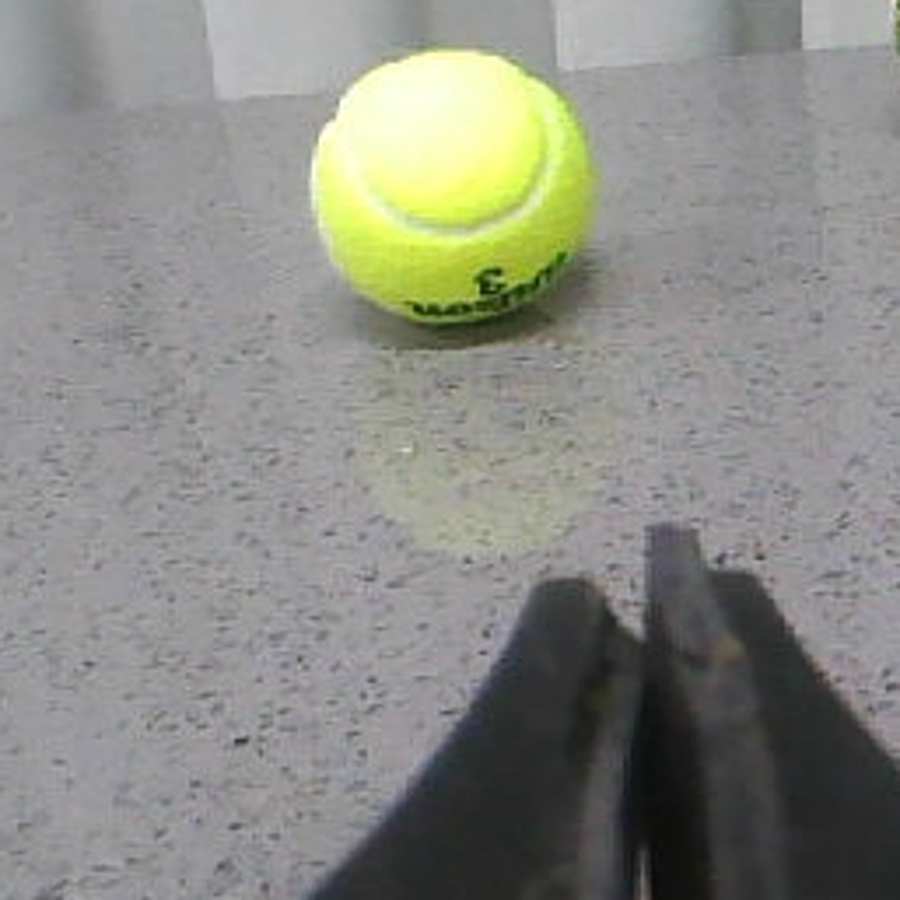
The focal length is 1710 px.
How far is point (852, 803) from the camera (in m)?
0.086
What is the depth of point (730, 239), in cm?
48.3
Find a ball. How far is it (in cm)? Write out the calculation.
Location: (450, 183)
Endpoints: (313, 187), (593, 187)
Size in pixels = 593 − 313 = 280 px
Real size ≈ 6.9 cm
Distance = focal length × real size ÷ size in pixels = 1710 × 6.9 ÷ 280 = 42.1 cm
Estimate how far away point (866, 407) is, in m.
0.372
